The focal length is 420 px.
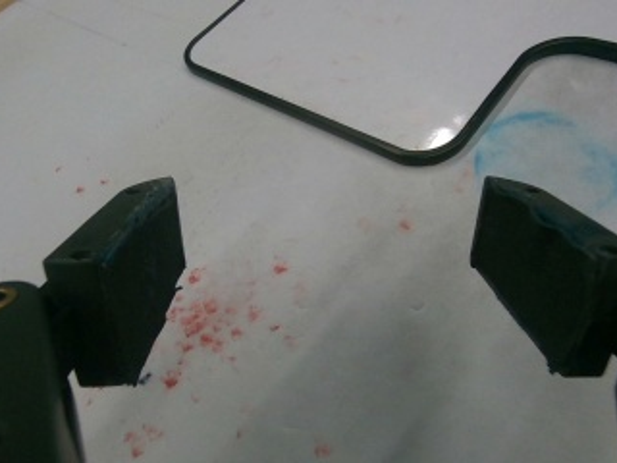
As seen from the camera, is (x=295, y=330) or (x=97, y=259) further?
(x=295, y=330)

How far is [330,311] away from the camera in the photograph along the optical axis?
0.444 feet

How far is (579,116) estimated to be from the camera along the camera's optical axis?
0.498 feet

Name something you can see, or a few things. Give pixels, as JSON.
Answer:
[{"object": "faint blue ring", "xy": [554, 159]}]

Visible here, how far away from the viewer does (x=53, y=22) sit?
295 mm

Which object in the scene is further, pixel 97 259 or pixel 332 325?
pixel 332 325

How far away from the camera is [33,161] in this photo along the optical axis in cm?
21.4

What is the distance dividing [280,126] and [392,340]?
0.344 ft

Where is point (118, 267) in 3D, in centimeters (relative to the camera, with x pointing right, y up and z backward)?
(-3.4, -0.6, -7.6)

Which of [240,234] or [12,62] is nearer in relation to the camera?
[240,234]

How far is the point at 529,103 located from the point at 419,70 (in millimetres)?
46

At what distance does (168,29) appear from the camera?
251mm

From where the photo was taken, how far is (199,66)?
0.714ft

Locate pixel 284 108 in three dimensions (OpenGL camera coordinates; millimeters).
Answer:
(-11, 54, -186)

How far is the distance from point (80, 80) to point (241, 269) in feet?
0.585

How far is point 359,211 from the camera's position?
0.501 ft

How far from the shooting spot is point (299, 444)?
0.384 feet

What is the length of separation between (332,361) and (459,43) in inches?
5.71
